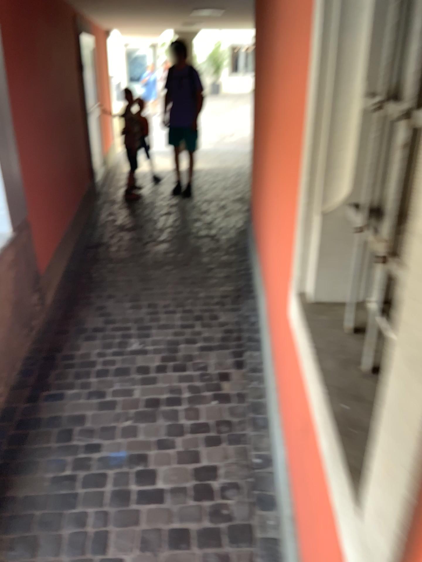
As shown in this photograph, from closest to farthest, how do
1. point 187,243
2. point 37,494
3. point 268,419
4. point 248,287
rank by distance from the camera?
point 37,494 → point 268,419 → point 248,287 → point 187,243

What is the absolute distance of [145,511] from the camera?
1720mm

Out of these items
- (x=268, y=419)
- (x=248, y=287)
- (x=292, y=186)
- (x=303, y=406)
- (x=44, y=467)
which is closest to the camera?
(x=303, y=406)

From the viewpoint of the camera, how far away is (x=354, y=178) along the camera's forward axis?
1168 mm

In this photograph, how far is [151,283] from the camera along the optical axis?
354 centimetres

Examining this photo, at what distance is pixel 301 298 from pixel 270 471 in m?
0.88

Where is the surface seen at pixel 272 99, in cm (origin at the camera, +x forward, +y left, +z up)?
(264, -35, 98)

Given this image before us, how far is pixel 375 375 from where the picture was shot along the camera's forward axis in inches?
40.0

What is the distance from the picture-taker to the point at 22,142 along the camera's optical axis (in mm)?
2793

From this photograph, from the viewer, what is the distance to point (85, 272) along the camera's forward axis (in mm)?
3715

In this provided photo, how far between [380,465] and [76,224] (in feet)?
14.3

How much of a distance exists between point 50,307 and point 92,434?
1284 mm

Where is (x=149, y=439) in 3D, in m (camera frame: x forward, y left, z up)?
(2.05, 0.26, -0.71)

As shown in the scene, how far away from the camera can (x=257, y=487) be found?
5.94ft

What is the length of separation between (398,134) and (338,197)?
0.66 ft

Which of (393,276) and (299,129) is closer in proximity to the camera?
(393,276)

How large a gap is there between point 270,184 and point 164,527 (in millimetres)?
1813

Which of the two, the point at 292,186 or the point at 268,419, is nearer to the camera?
the point at 292,186

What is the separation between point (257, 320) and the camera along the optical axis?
3.01 meters

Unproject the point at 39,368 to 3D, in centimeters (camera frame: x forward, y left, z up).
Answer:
(253, 91, -50)

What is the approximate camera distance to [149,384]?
7.93 ft

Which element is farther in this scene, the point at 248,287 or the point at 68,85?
the point at 68,85

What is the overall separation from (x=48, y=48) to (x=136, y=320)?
7.36 feet
